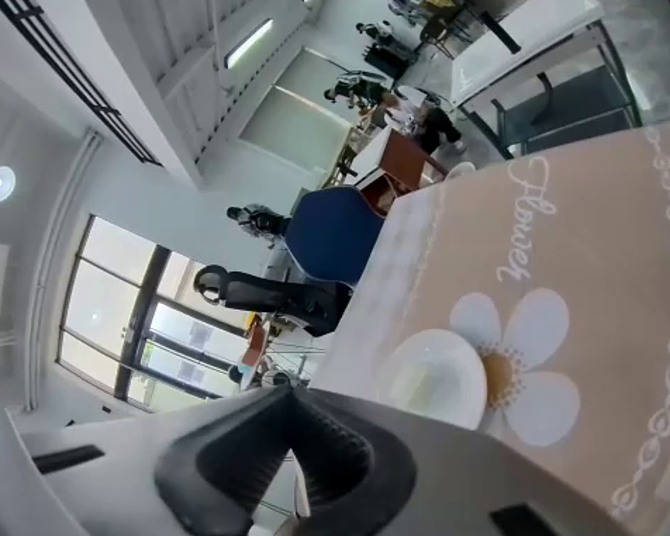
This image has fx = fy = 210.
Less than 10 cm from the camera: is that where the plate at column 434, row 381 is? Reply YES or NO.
NO.
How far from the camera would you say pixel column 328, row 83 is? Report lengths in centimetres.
384.1 cm.
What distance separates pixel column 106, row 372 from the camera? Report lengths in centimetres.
227.3 cm.
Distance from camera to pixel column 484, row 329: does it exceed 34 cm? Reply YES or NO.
NO.
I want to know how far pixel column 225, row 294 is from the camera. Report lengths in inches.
37.1 in.
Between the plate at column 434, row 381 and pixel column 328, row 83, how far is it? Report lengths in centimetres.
544.7 cm.
